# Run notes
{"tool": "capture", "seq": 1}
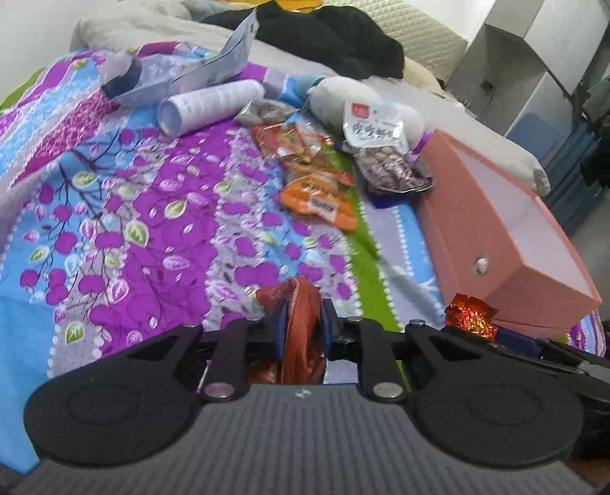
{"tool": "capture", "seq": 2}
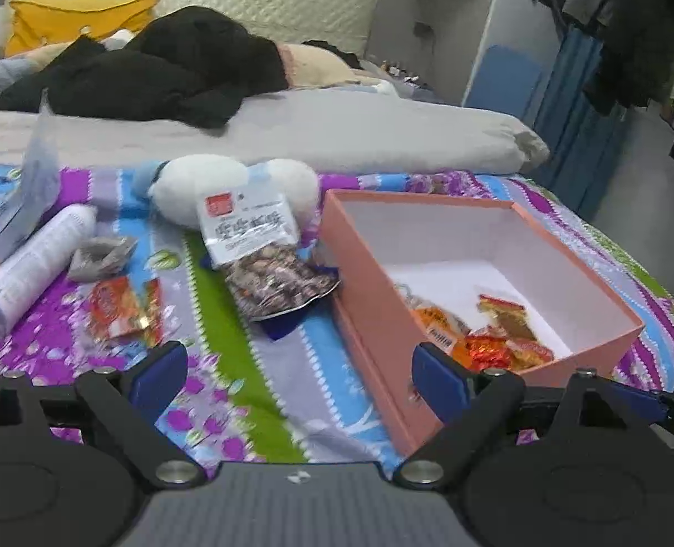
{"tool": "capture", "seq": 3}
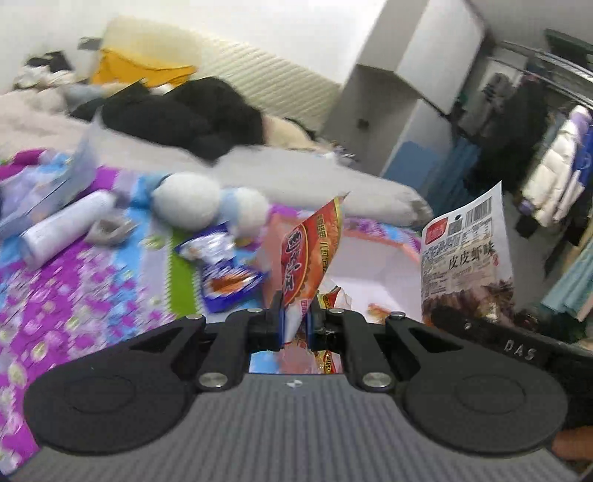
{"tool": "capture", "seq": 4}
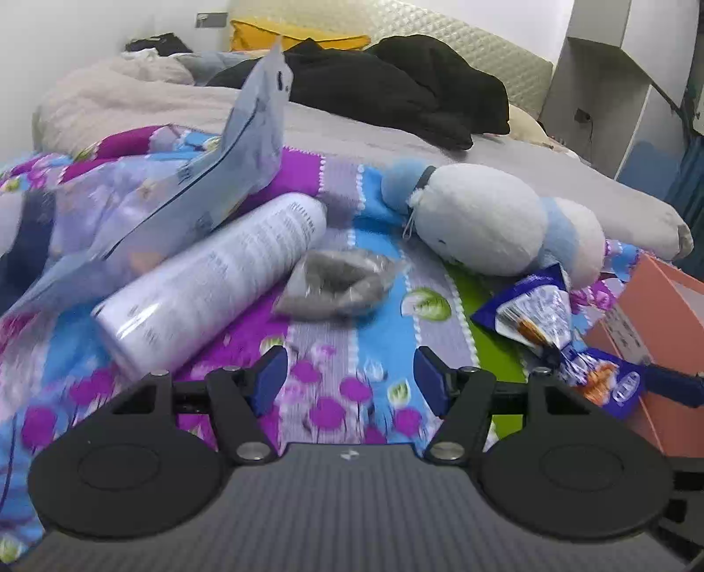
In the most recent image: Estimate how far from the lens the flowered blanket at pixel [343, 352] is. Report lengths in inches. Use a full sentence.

The picture puts the flowered blanket at pixel [343, 352] at a depth of 8.6 in.

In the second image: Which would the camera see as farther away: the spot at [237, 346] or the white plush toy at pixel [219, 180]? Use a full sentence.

Measured from the camera, the farther of the spot at [237, 346] and the white plush toy at pixel [219, 180] is the white plush toy at pixel [219, 180].

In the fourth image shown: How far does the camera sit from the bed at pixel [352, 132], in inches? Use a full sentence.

The camera's distance to the bed at pixel [352, 132] comes out to 18.0 in.

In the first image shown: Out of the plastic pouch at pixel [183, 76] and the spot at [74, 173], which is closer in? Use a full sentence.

Between the spot at [74, 173] and the plastic pouch at pixel [183, 76], the nearer to the camera turns out to be the spot at [74, 173].

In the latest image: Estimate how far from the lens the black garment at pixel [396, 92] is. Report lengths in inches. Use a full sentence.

The black garment at pixel [396, 92] appears at a camera distance of 20.5 in.

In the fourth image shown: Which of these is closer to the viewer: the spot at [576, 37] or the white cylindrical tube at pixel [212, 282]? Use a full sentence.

Of the spot at [576, 37] and the white cylindrical tube at pixel [212, 282], the camera is closer to the white cylindrical tube at pixel [212, 282].

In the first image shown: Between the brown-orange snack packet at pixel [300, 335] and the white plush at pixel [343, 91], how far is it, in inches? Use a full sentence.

A string stretched from the white plush at pixel [343, 91] to the brown-orange snack packet at pixel [300, 335] would measure 17.8 in.

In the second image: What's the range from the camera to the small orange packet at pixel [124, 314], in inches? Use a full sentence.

The camera's distance to the small orange packet at pixel [124, 314] comes out to 15.7 in.

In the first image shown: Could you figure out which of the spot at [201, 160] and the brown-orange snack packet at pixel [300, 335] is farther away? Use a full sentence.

Out of the spot at [201, 160] and the brown-orange snack packet at pixel [300, 335], the one further from the camera is the spot at [201, 160].

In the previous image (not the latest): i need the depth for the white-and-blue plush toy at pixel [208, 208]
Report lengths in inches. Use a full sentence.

In camera coordinates, the white-and-blue plush toy at pixel [208, 208] has a depth of 19.0 in.

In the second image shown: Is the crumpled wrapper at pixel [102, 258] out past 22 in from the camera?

No.

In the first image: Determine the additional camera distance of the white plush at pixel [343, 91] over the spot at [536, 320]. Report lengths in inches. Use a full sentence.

The distance from the camera to the white plush at pixel [343, 91] minus the distance to the spot at [536, 320] comes out to 6.6 in.

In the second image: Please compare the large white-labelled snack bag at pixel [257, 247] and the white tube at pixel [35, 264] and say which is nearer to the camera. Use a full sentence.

Checking the large white-labelled snack bag at pixel [257, 247] against the white tube at pixel [35, 264], the one with less depth is the white tube.

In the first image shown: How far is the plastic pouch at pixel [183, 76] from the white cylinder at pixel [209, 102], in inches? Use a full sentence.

In the real scene, the plastic pouch at pixel [183, 76] and the white cylinder at pixel [209, 102] are separated by 2.2 in, point to point.

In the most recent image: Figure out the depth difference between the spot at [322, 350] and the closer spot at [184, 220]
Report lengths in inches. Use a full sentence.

The spot at [322, 350] is more remote from the camera than the spot at [184, 220] by 1.6 in.

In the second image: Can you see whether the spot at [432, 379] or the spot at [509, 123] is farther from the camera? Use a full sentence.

Depth comparison of the spot at [432, 379] and the spot at [509, 123]: the farther is the spot at [509, 123].

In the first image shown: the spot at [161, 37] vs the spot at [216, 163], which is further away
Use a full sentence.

Checking the spot at [161, 37] against the spot at [216, 163], the farther from the camera turns out to be the spot at [161, 37].

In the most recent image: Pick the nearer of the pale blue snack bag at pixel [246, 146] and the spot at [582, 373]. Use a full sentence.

Of the pale blue snack bag at pixel [246, 146] and the spot at [582, 373], nearest the camera position is the pale blue snack bag at pixel [246, 146].

